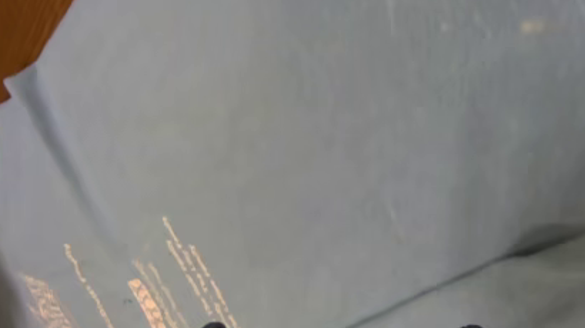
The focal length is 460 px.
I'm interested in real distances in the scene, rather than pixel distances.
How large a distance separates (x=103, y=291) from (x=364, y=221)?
0.765 feet

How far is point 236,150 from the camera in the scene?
245 millimetres

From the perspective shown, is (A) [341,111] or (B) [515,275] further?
(A) [341,111]

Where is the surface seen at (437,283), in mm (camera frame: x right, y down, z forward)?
(64, 53, 197)

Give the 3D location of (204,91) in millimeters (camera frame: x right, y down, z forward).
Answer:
(-44, -37, 247)

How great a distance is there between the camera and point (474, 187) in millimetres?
178

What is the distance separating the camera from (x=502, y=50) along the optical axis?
0.526 feet

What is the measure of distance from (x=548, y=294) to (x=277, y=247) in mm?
132

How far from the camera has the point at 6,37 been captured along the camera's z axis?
33.6 centimetres

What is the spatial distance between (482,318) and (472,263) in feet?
0.086

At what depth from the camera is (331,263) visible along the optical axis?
0.227m

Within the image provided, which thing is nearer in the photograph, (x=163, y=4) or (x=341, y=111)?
(x=341, y=111)

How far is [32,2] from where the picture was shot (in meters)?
0.309

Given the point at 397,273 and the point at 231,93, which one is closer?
the point at 397,273

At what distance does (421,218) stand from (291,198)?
0.220ft

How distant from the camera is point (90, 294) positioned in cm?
36.5

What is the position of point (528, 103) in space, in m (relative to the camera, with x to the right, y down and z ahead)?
(0.085, -0.022, 0.159)

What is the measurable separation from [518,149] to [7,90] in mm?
345

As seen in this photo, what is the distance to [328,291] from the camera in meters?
0.233

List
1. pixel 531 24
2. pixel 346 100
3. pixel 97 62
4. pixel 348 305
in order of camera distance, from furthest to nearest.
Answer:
pixel 97 62 → pixel 348 305 → pixel 346 100 → pixel 531 24

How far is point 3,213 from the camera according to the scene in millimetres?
406

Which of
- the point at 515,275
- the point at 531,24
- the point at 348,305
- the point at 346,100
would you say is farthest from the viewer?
the point at 348,305

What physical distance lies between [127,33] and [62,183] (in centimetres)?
13.6
